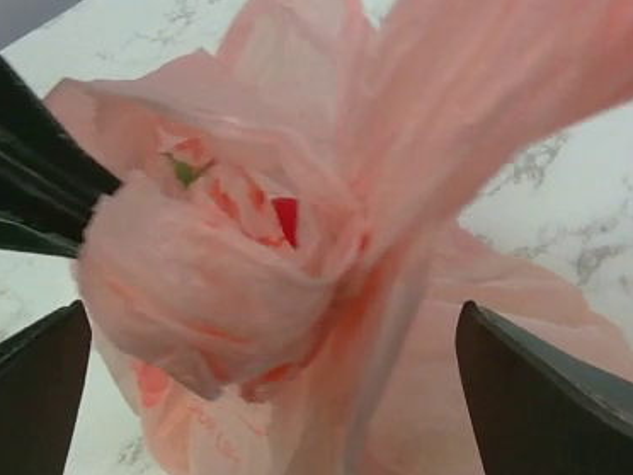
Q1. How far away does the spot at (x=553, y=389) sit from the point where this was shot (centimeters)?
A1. 10.2 cm

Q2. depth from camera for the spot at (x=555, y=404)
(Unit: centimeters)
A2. 10.2 cm

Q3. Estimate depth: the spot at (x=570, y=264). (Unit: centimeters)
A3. 39.8 cm

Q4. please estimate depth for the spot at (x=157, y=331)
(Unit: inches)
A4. 4.1 in

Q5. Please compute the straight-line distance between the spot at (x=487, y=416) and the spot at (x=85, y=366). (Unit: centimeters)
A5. 8.8 cm

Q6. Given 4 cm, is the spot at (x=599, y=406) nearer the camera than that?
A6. nope

